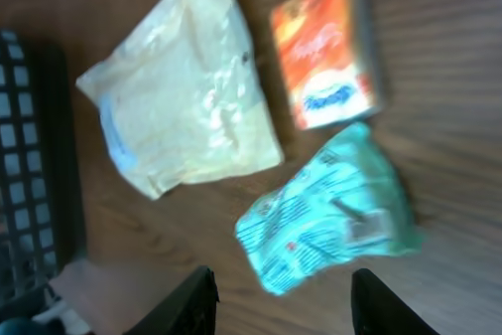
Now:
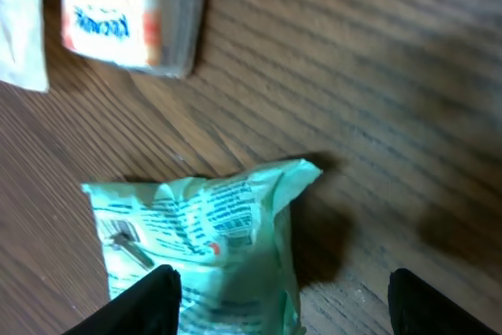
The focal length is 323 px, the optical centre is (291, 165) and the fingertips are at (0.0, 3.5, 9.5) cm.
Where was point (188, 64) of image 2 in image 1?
[383, 99]
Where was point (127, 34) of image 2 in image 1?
[348, 95]
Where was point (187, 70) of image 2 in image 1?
[383, 104]
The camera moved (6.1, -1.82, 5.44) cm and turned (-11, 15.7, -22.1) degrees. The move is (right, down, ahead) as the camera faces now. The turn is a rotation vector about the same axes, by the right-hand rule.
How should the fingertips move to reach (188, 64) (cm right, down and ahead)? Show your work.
In image 1: (383, 99)
Lens distortion: small
Corrected for the turn = (383, 99) rotated by (11, -15.7, 22.1) degrees = (326, 61)
Disparity in x = 326 − 188 = 138 px
Pixels from centre = 326 − 291 = 35 px
Depth = (focal length × move right − pixels from centre × move ahead) ÷ disparity = (323 × 6.1 − 35 × 5.44) ÷ 138 = (1970.3 − 190.4) ÷ 138 = 1779.9 ÷ 138 = 12.9 cm
Right of the camera = (x − centre x) × depth ÷ focal length = (188 − 291) × 12.9 ÷ 323 = -4.1 cm
Down from the camera = (y − centre y) × depth ÷ focal length = (64 − 165) × 12.9 ÷ 323 = -4.0 cm
Offset = (right, down, depth) − fingertips = (-4.1, -4.0, 12.9) − (0.0, 3.5, 9.5) = (-4.1, -7.5, 3.4) cm
Between the fingers? no
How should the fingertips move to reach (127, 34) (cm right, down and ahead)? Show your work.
In image 1: (348, 95)
Lens distortion: small
Corrected for the turn = (348, 95) rotated by (11, -15.7, 22.1) degrees = (297, 41)
Disparity in x = 297 − 127 = 170 px
Pixels from centre = 297 − 291 = 6 px
Depth = (focal length × move right − pixels from centre × move ahead) ÷ disparity = (323 × 6.1 − 6 × 5.44) ÷ 170 = (1970.3 − 32.64) ÷ 170 = 1937.66 ÷ 170 = 11.4 cm
Right of the camera = (x − centre x) × depth ÷ focal length = (127 − 291) × 11.4 ÷ 323 = -5.8 cm
Down from the camera = (y − centre y) × depth ÷ focal length = (34 − 165) × 11.4 ÷ 323 = -4.6 cm
Offset = (right, down, depth) − fingertips = (-5.8, -4.6, 11.4) − (0.0, 3.5, 9.5) = (-5.8, -8.1, 1.9) cm
Between the fingers? no
